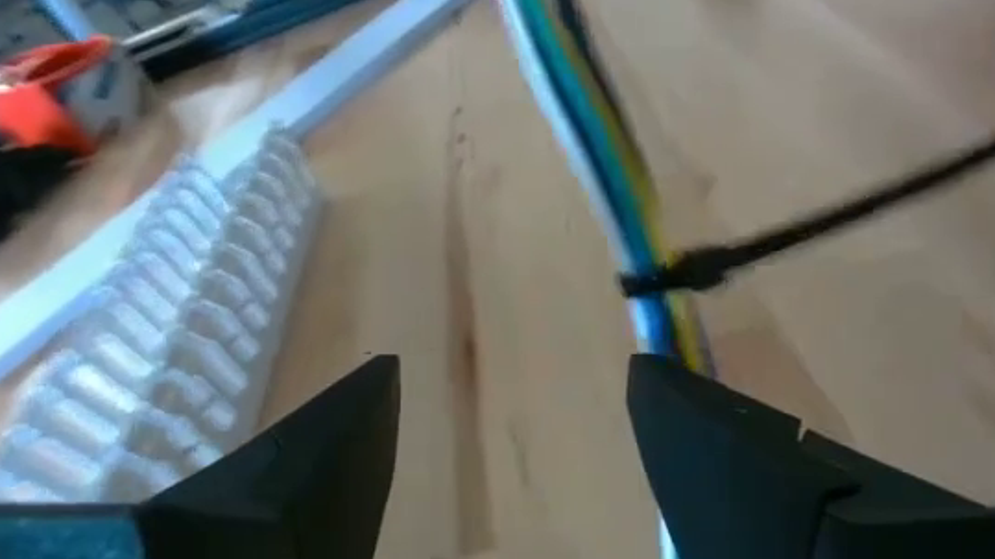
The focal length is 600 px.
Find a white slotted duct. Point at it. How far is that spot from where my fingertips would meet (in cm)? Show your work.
Where the fingertips would meet: at (519, 382), depth ≈ 11.0 cm
White slotted duct: at (137, 410), depth ≈ 17.3 cm
Forward = object depth - fingertip depth = 17.3 - 11.0 = 6.3 cm
Right of the fingertips ≈ -10.5 cm
Down from the fingertips ≈ 2.0 cm
Total distance = √(forward² + right² + down²) = √(6.3² + (-10.5)² + 2.0²) = 12.4 cm
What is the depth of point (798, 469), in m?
0.063
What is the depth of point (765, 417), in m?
0.077
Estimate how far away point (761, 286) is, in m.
0.180
